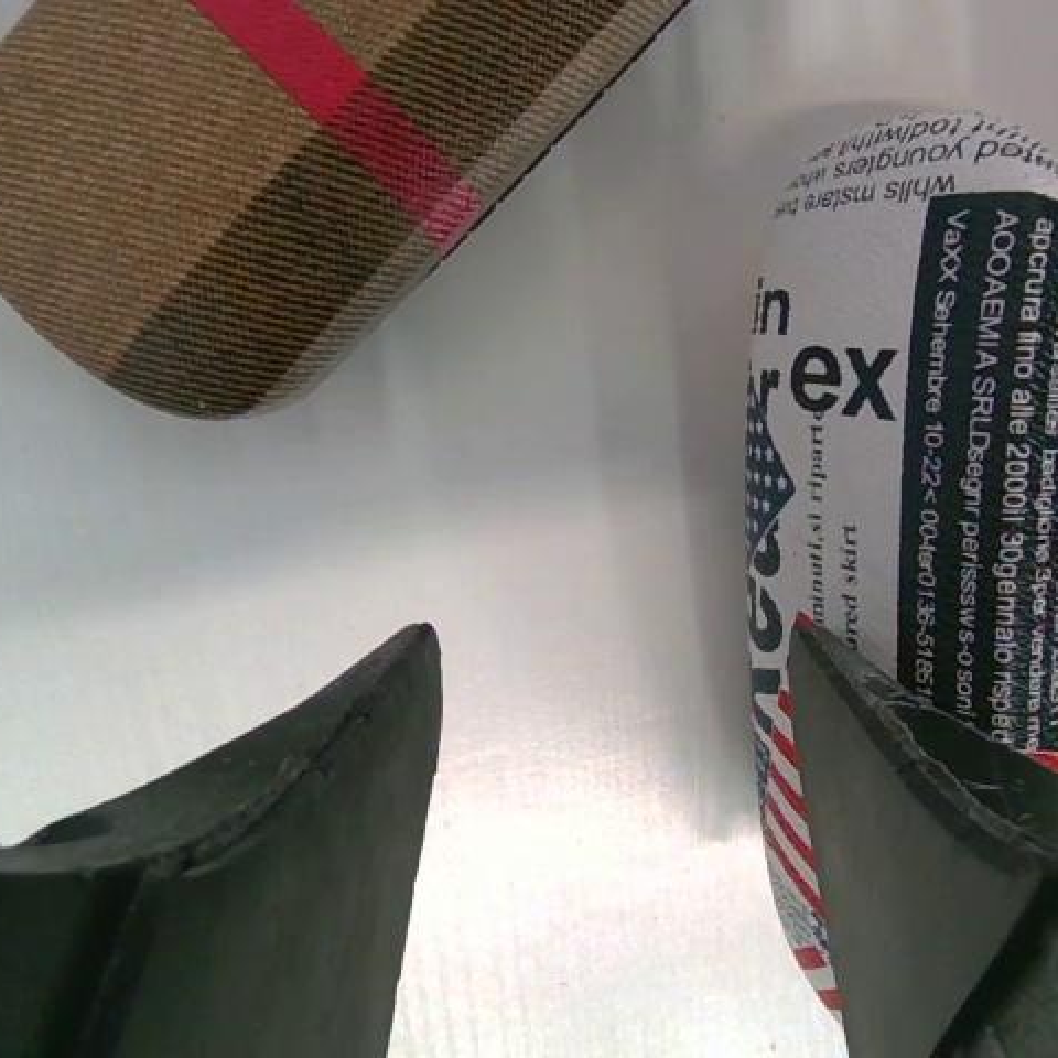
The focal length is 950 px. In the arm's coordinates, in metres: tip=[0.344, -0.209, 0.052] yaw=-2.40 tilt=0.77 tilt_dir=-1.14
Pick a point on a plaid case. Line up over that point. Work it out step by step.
Plaid case: pixel (232, 159)
Going straight down, the gripper lands at: (554, 591)
Gap right in the picture ~ -0.052 m
Gap up in the picture ~ 0.071 m
Picture right, in the arm's axes = (cos(yaw), sin(yaw)) = (cos(-2.40), sin(-2.40)) = (-0.737, -0.675)
Picture up, in the arm's axes = (-sin(yaw), cos(yaw)) = (0.675, -0.737)
Move = gap right * picture right + gap up * picture up = -0.052 * (-0.737, -0.675) + 0.071 * (0.675, -0.737) = (0.086, -0.017) m
New position = tip + move = (0.344, -0.209) + (0.086, -0.017) = (0.430, -0.226) m
Length of the move = sqrt(0.086**2 + (-0.017)**2) = 0.088 m
Lined up before the move (within 0.02 m)? 0.088 >= 0.02, so no
